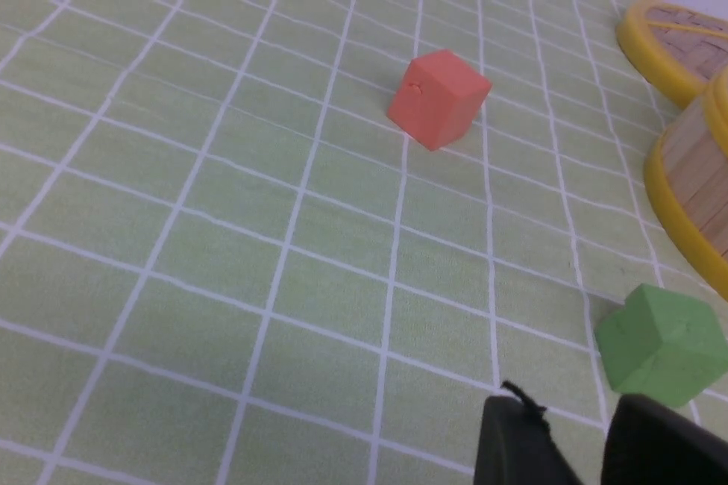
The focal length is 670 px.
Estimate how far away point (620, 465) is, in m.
0.11
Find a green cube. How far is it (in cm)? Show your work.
Location: (663, 346)
Edge pixels: (609, 385), (711, 308)
Size in the image = sqrt((711 - 609)**2 + (385 - 308)**2) = 128 px
Physical size ~ 5.6 cm
Depth = focal length * physical size / size in the image = 670 * 5.6 / 128 = 29.3 cm
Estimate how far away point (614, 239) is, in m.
0.39
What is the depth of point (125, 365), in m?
0.23
